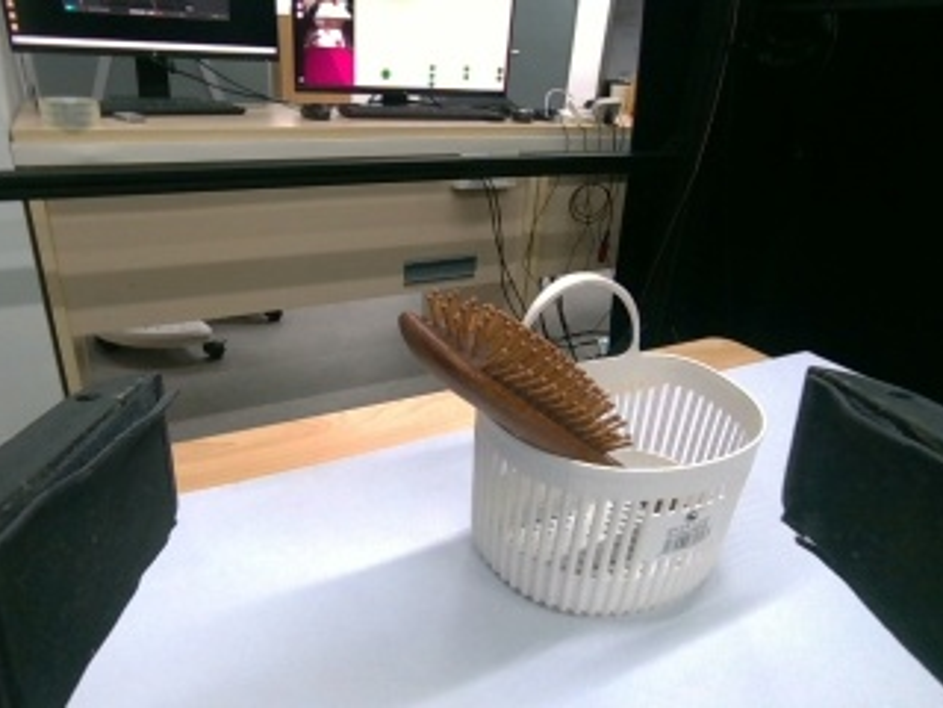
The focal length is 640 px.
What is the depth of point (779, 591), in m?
0.362
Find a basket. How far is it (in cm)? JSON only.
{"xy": [599, 538], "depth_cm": 31.1}
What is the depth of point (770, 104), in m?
1.391
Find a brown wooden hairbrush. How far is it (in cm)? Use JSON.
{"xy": [502, 367], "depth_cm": 27.4}
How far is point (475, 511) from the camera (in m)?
0.370
